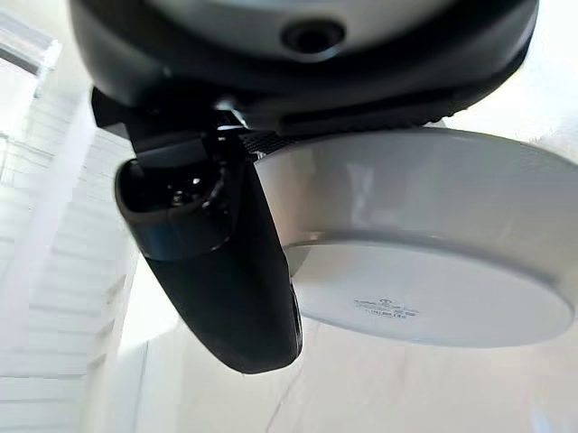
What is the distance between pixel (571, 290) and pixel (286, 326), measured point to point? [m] 0.099 metres.
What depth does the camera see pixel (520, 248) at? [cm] 8.5 centimetres.
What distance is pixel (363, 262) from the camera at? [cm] 10.0 centimetres.
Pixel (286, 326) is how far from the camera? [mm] 82 millimetres.
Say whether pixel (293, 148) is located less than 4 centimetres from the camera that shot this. Nope.
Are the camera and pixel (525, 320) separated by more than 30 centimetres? Nope.
